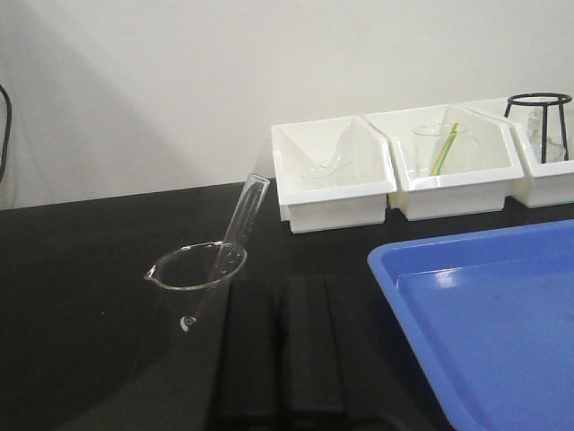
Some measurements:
pixel column 320, row 215 camera depth - 59.1cm
pixel column 421, row 129 observed depth - 75.1cm
pixel column 556, row 288 z-depth - 41.9cm
pixel column 474, row 321 distance from pixel column 460, row 52 - 55.2cm
pixel column 437, row 321 depth from viewpoint - 39.7cm
farther from lens, pixel column 247, row 308 or pixel column 460, row 52 - pixel column 460, row 52
